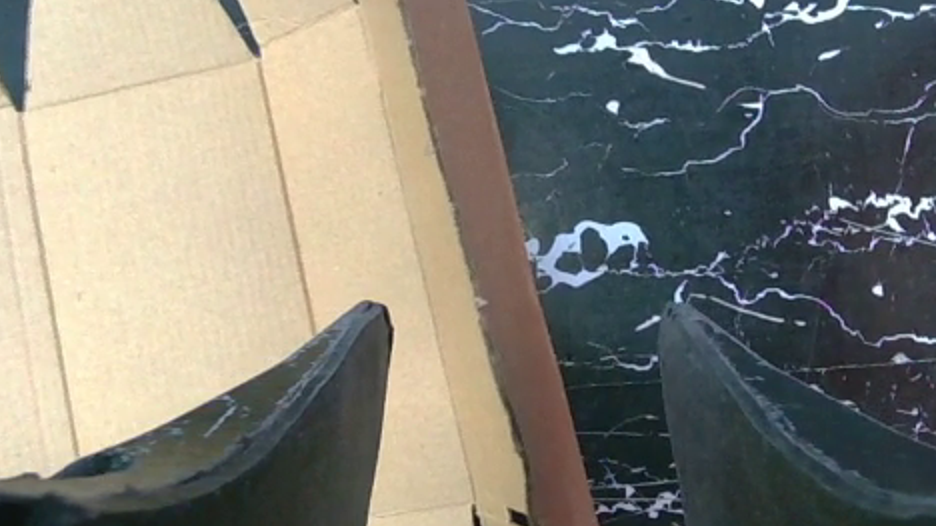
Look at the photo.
Prompt: Which way should the gripper move sideways to get away from the box at 117,245, left or right?
Response: Right.

Prompt: If the camera-carrying gripper advances 220 millimetres, do the fingertips travel past the point even with the box at 117,245?
Response: Yep.

